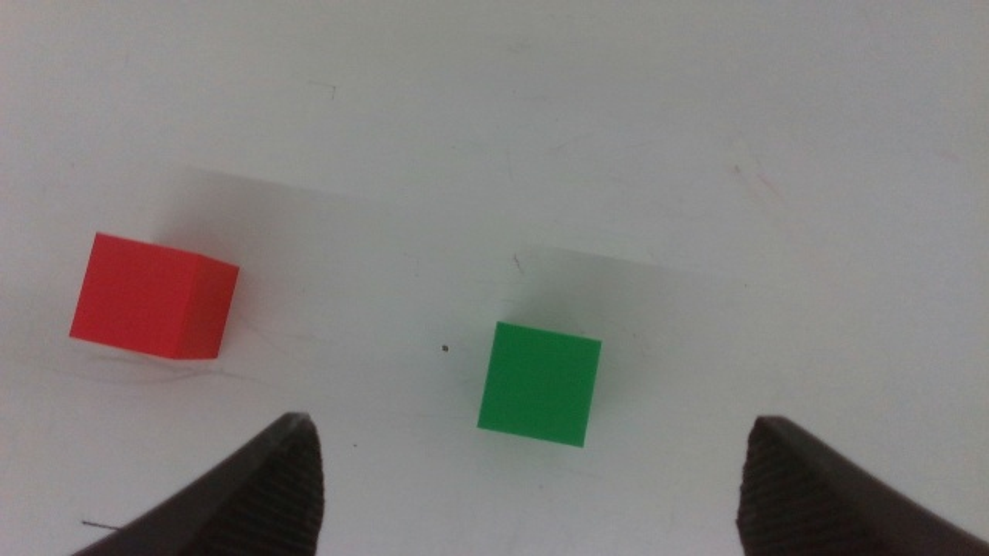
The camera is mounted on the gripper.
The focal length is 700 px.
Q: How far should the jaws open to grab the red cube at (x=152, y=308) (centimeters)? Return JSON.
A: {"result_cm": 4.7}
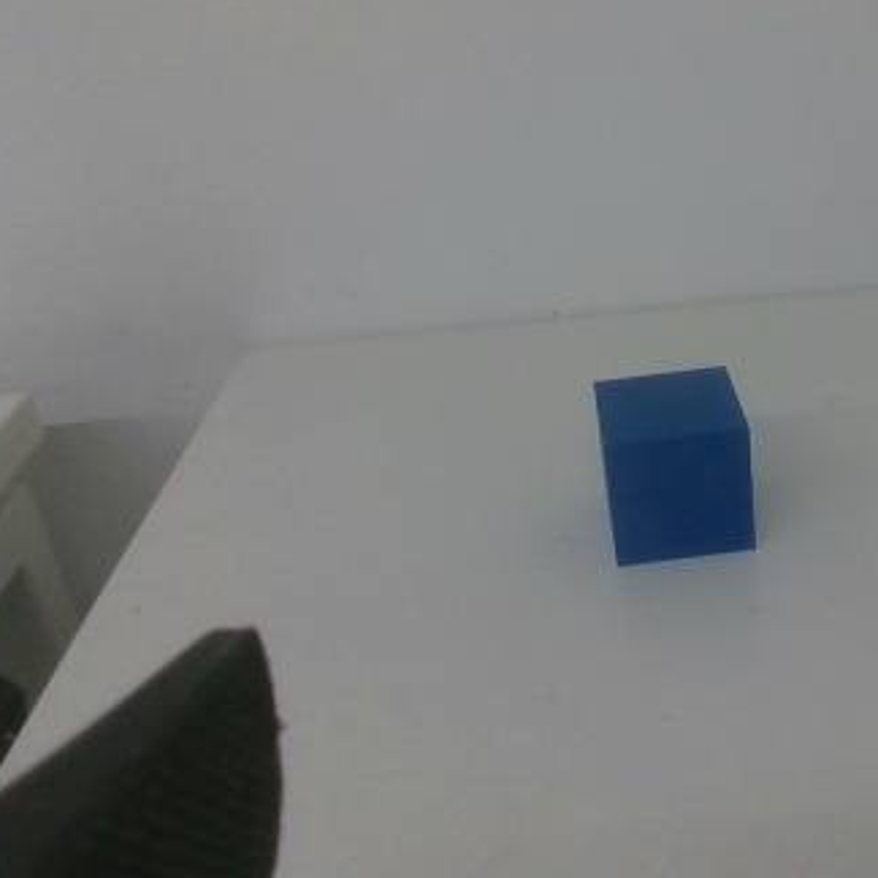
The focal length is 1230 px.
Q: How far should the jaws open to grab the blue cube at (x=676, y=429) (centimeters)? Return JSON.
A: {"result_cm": 5.0}
